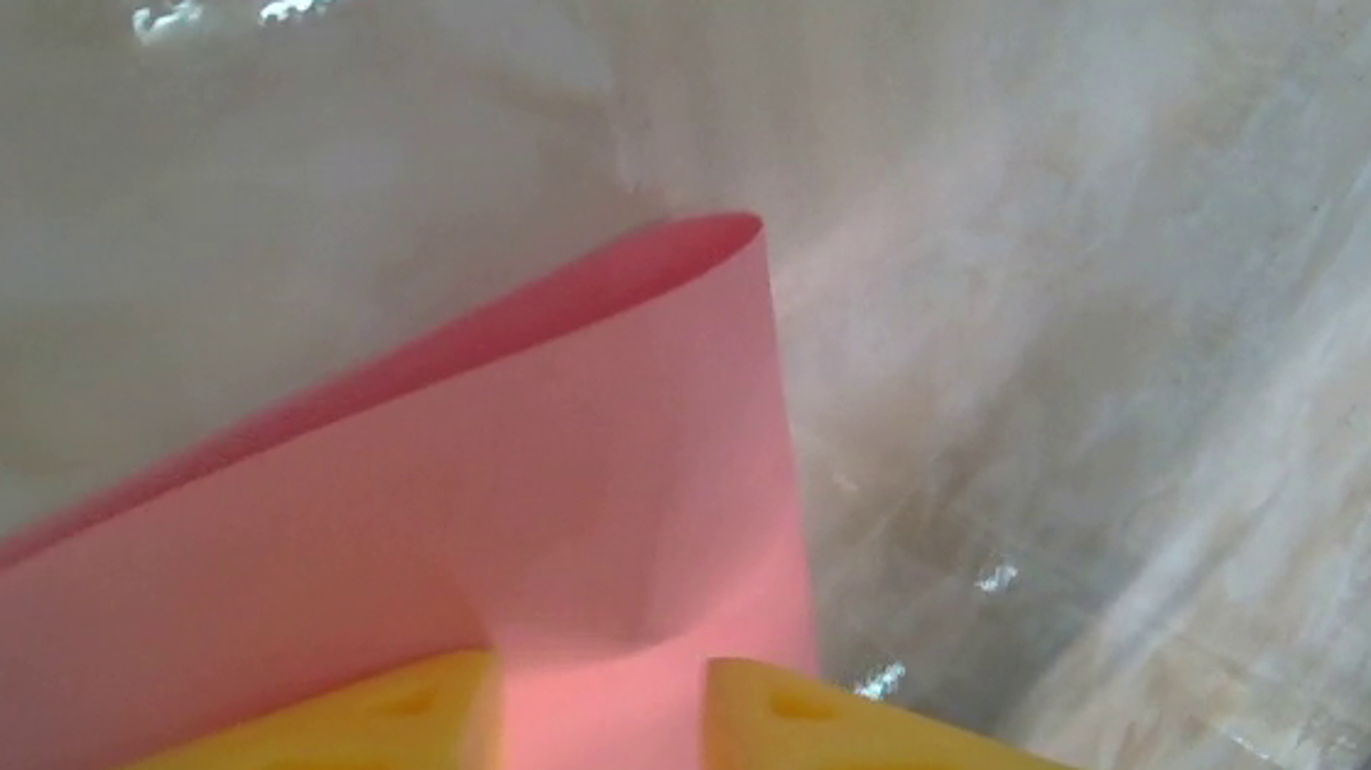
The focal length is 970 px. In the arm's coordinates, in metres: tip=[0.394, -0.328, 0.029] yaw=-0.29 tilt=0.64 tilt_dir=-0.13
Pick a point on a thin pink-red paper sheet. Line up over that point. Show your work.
Thin pink-red paper sheet: at (553, 481)
Going straight down, the gripper lands at: (554, 655)
Offset right in the picture: about 0.000 m
Offset up in the picture: about 0.020 m
Picture right, in the arm's axes = (cos(yaw), sin(yaw)) = (cos(-0.29), sin(-0.29)) = (0.958, -0.286)
Picture up, in the arm's axes = (-sin(yaw), cos(yaw)) = (0.286, 0.958)
Move = offset right * picture right + offset up * picture up = 0.000 * (0.958, -0.286) + 0.020 * (0.286, 0.958) = (0.006, 0.019) m
Target = tip + move = (0.394, -0.328) + (0.006, 0.019) = (0.400, -0.309) m
Distance to move = sqrt(0.006^2 + 0.019^2) = 0.01992 m
Already lined up (within 0.02 m)? 0.01992 < 0.02, so yes
